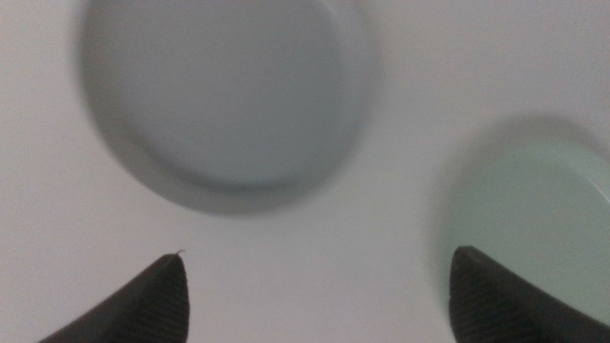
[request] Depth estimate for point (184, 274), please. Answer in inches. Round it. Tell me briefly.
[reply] Around 4 in.
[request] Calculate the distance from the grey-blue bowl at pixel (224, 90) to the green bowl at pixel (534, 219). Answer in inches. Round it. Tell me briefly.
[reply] Close to 10 in.
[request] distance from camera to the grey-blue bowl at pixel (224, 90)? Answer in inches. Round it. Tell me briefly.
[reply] Its depth is about 11 in.
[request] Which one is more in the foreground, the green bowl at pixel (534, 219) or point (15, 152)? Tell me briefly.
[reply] Point (15, 152).
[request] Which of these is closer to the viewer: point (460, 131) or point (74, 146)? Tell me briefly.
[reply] I'd say point (74, 146).
